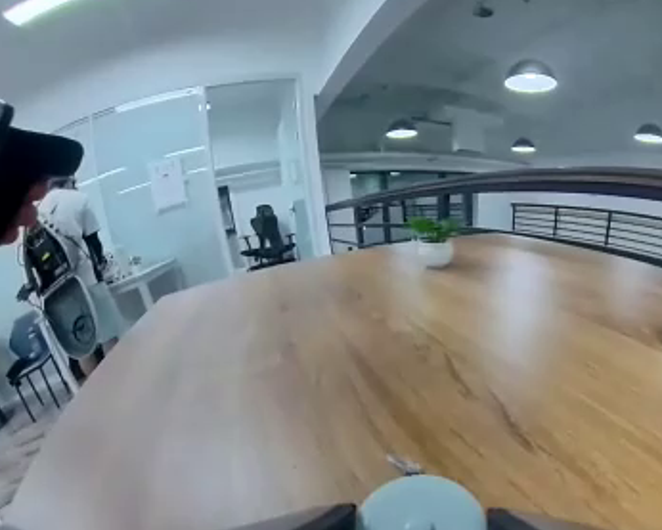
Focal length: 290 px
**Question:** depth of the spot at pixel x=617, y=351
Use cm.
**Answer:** Around 15.5 cm.

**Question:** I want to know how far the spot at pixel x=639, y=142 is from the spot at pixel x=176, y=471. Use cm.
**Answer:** Close to 703.9 cm.

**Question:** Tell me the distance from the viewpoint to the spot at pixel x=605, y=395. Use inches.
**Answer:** The depth is 4.5 in.

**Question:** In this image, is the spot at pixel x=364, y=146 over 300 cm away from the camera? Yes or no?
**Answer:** yes

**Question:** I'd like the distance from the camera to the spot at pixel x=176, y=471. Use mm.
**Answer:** I'd estimate 141 mm.

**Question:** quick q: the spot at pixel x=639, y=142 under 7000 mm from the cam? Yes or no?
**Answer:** yes

